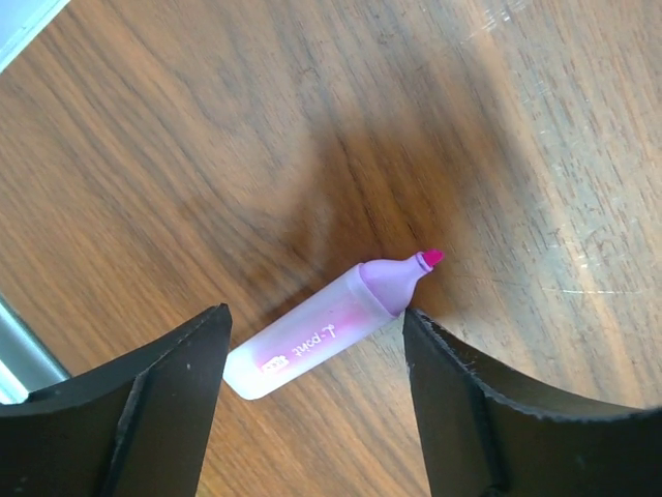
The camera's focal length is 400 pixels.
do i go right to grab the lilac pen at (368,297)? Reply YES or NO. YES
